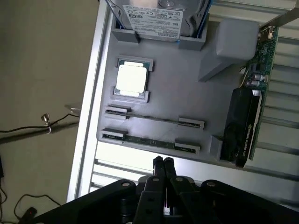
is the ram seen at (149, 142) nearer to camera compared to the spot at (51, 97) Yes.
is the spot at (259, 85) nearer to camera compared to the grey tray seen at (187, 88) Yes.
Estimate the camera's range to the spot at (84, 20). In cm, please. Around 117.1 centimeters.
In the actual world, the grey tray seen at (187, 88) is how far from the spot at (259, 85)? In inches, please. Around 3.9 inches.
